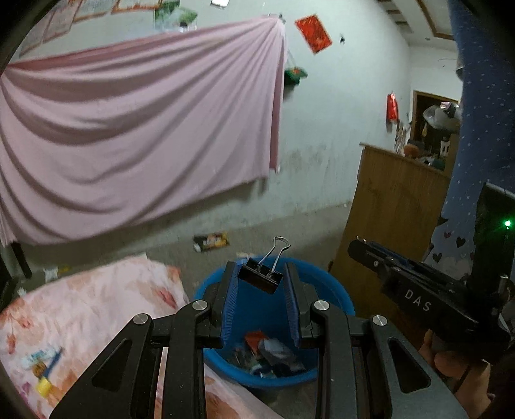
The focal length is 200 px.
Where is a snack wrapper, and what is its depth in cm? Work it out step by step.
Pixel: (211, 242)
Opposite edges: (193, 244), (228, 239)
Apparent size = √((228 - 193)² + (244 - 239)²) = 35 px
Real size ≈ 22.2 cm
Depth = focal length · real size / apparent size = 200 · 22.2 / 35 = 126.9 cm
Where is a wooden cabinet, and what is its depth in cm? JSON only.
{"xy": [393, 226], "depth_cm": 59.7}
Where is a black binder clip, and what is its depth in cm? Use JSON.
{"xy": [260, 279], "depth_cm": 11.6}
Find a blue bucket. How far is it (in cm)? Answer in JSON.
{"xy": [335, 292], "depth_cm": 32.5}
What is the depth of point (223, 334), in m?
0.067
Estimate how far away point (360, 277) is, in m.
0.731
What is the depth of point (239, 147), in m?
1.052
